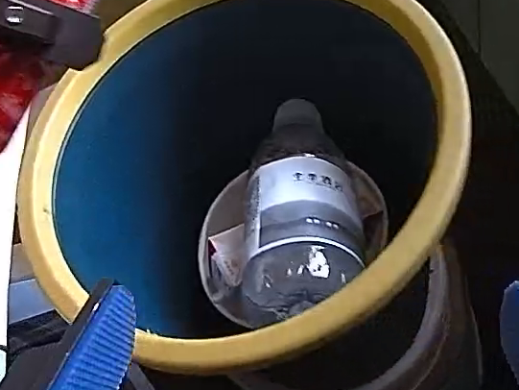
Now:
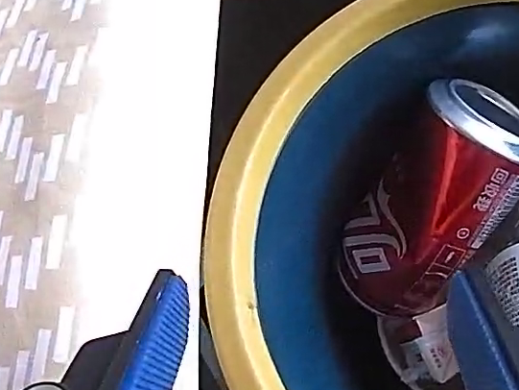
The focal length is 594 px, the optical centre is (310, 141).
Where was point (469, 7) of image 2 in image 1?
[200, 11]
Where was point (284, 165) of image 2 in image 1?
[82, 138]
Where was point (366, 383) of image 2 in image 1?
[181, 309]
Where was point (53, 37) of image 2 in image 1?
out of view
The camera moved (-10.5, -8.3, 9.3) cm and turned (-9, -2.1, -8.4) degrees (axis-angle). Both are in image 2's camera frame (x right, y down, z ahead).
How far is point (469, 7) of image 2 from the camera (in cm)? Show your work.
In image 1: (200, 11)
Lens distortion: too large to triangulate
Estimated depth ≈ 24.1 cm
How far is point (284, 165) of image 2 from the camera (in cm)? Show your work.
In image 1: (82, 138)
Lens distortion: too large to triangulate
Estimated depth ≈ 22.8 cm
